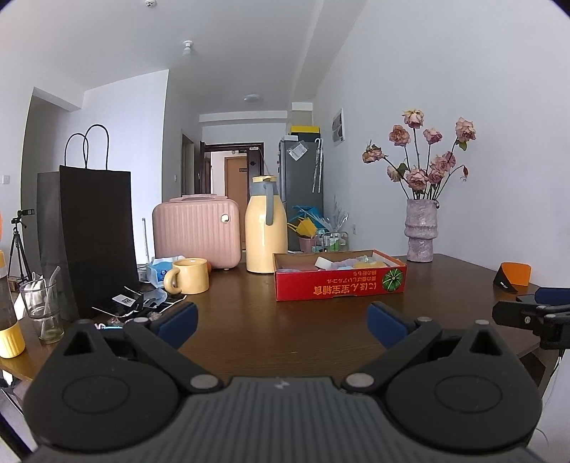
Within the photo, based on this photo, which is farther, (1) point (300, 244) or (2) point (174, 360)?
(1) point (300, 244)

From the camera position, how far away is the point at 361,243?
7.175ft

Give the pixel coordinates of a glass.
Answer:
(41,310)

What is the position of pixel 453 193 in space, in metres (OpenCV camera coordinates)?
(0.743, -0.193, 0.981)

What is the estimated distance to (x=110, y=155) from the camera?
2707mm

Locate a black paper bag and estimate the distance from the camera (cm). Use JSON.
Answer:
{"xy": [94, 239], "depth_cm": 48.9}

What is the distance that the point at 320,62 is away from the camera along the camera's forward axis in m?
2.628

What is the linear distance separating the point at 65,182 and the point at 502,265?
1116 mm

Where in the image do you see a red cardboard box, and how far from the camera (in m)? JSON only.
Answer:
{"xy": [338, 285], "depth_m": 0.609}

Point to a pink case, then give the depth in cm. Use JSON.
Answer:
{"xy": [198, 232], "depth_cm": 85.4}

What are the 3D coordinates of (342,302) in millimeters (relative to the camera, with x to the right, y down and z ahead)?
(136, 148, 587)

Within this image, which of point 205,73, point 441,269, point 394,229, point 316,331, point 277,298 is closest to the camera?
point 316,331

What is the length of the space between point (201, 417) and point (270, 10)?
2.693 meters

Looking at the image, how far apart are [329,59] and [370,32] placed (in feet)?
3.686

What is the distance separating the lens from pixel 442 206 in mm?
1072

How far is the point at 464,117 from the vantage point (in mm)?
825

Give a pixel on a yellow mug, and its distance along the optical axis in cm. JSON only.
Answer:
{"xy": [189, 276], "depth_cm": 64.5}

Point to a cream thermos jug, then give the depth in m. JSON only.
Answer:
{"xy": [265, 228], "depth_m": 0.834}

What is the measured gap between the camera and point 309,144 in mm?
3411

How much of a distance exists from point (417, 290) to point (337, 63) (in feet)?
8.902

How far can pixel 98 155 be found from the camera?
2.684 m

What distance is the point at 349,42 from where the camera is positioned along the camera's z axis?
6.488ft

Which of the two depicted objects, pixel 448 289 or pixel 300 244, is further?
pixel 300 244
